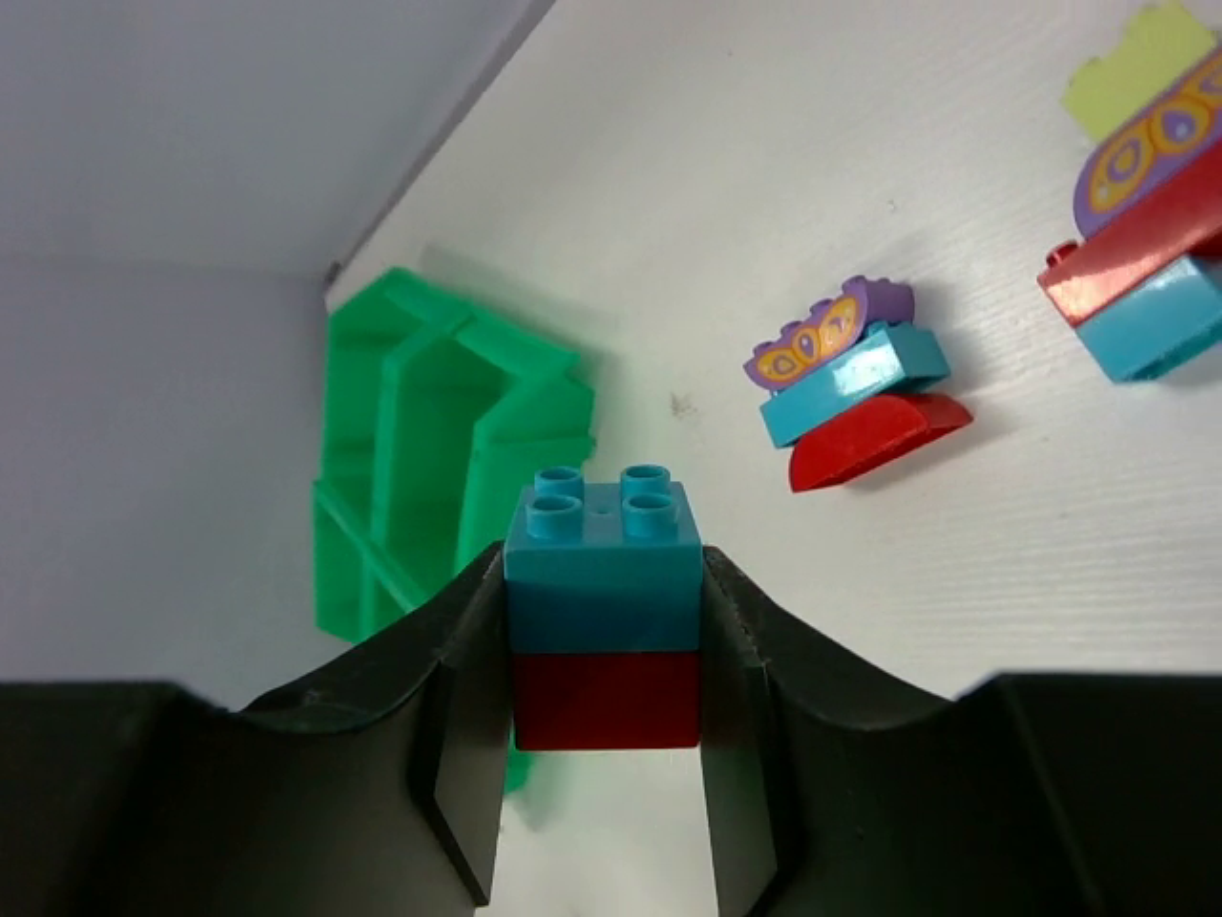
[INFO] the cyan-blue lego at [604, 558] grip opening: 3.1 centimetres.
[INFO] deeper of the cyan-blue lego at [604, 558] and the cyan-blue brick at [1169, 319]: The cyan-blue brick.
